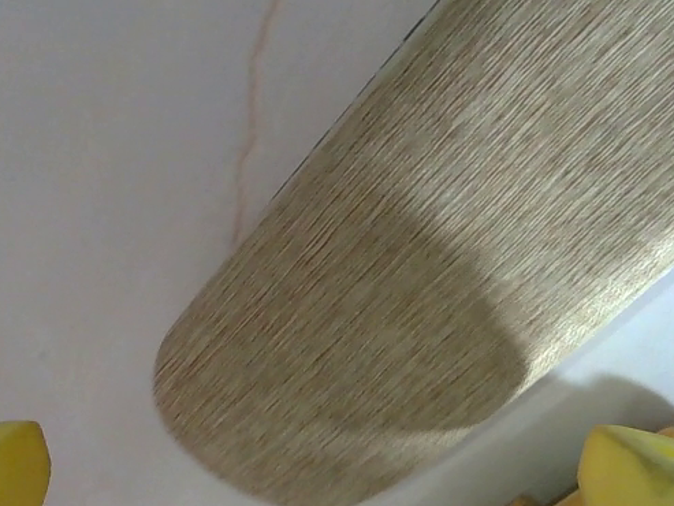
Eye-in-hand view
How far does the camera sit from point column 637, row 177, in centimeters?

9 cm

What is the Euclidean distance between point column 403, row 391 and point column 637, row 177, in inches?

2 in

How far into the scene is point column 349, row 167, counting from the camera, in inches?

4 in

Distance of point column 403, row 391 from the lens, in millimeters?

102 mm

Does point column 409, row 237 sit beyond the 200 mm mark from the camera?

No

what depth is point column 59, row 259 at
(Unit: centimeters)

14 cm

